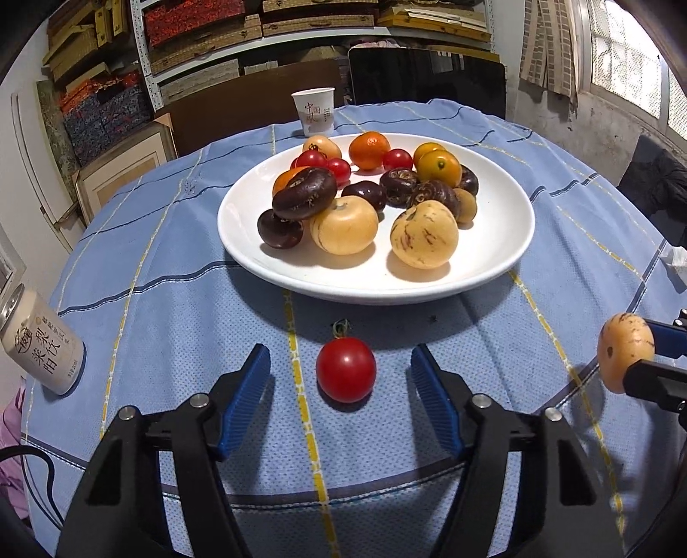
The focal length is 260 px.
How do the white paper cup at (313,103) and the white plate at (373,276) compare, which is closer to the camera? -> white plate
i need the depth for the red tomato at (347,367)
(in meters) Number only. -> 0.108
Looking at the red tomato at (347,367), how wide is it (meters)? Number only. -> 0.026
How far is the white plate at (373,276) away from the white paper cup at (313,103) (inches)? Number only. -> 13.7
